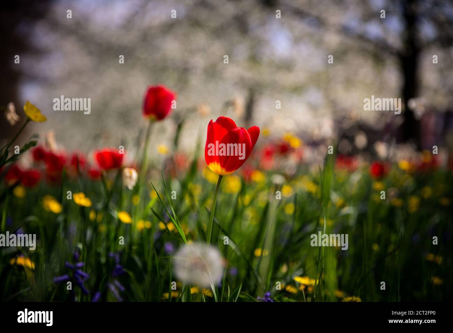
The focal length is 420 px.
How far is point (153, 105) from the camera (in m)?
0.647
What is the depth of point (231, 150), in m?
0.401
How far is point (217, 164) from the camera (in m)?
0.414
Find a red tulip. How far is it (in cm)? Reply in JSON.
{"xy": [226, 147], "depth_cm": 40.6}
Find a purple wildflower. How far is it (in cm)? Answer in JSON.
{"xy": [75, 274], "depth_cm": 51.2}
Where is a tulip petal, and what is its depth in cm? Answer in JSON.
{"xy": [238, 140], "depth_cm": 40.5}
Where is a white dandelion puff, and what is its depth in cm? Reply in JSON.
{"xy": [199, 264], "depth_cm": 44.2}
